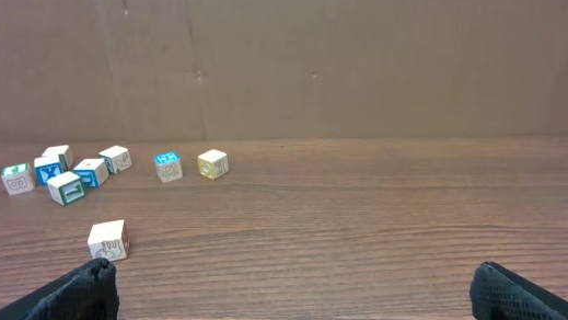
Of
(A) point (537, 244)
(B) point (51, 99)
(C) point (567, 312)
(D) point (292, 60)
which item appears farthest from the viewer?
(B) point (51, 99)

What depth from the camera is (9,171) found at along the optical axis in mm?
498

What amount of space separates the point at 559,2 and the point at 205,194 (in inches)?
23.41

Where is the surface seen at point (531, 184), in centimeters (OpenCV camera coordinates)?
(34.1, 3.4, 46.9)

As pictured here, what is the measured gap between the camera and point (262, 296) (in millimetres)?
327

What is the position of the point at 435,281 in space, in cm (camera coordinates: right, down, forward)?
(14.3, 11.4, 33.1)

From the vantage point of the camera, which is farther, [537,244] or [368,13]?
[368,13]

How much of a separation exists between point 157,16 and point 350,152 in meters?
0.38

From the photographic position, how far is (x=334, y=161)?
552 millimetres

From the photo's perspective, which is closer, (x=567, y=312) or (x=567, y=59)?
(x=567, y=312)

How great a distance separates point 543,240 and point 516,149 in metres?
0.24

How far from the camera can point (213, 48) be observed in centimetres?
57.5

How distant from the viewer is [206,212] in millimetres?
449

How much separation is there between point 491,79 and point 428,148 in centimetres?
15.5

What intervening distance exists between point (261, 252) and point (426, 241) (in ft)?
0.58

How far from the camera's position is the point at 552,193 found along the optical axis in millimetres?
448

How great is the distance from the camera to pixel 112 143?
65.8cm

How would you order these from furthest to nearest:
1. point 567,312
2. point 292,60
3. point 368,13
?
point 292,60
point 368,13
point 567,312

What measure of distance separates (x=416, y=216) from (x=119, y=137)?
0.53 metres

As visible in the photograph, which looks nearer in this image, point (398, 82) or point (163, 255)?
point (163, 255)

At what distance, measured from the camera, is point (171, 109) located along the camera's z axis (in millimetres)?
629

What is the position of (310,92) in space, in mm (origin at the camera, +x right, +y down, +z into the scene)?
(45, -114, 598)

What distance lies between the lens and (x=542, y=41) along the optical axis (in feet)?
1.74
